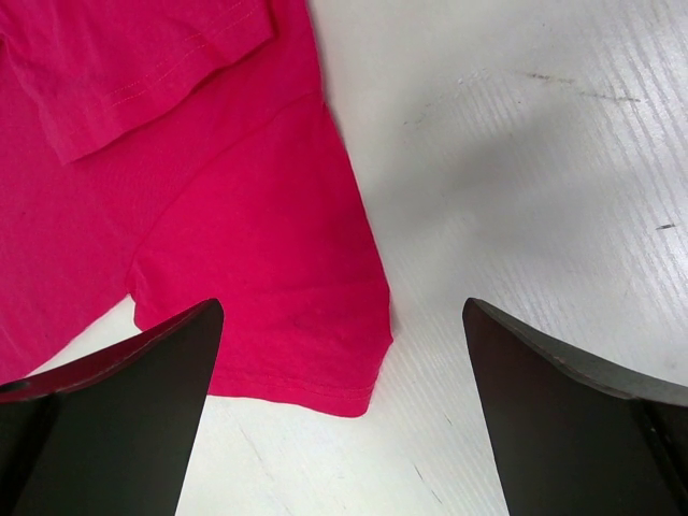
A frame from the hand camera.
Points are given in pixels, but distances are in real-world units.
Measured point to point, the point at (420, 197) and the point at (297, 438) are 18.7 cm apart.
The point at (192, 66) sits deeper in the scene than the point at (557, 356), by 12.8 cm.
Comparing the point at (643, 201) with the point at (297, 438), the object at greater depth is the point at (297, 438).
